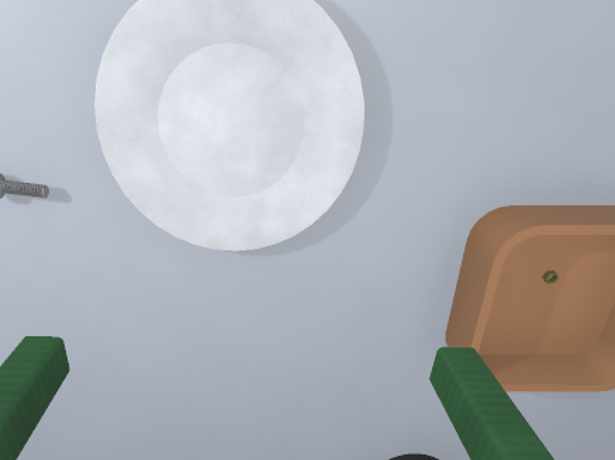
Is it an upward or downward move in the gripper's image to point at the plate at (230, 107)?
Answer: up
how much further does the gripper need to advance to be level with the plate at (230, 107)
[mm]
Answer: 250 mm
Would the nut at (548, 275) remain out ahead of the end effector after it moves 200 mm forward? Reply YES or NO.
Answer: YES
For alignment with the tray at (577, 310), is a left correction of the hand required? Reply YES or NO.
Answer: NO
